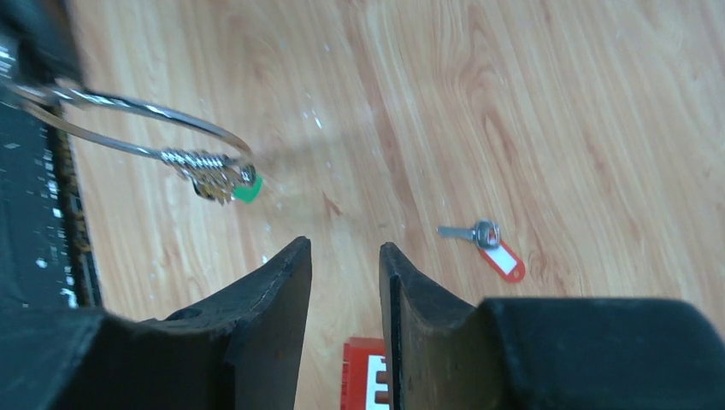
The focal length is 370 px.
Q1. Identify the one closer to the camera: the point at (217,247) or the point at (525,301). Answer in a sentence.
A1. Between the point at (217,247) and the point at (525,301), the one closer to the camera is the point at (525,301).

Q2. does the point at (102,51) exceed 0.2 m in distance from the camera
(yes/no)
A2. Yes

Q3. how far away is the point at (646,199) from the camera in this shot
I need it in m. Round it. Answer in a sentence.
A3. From the lens, the point at (646,199) is about 0.32 m away.

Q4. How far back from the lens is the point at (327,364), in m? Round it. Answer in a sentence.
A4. From the lens, the point at (327,364) is about 0.30 m away.

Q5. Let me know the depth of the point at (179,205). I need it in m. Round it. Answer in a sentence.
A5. Seen from the camera, the point at (179,205) lies at a depth of 0.31 m.

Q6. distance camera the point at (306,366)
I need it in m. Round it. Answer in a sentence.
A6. From the lens, the point at (306,366) is about 0.30 m away.

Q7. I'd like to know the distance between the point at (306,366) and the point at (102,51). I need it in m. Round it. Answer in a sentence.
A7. The point at (306,366) and the point at (102,51) sit about 0.33 m from each other.

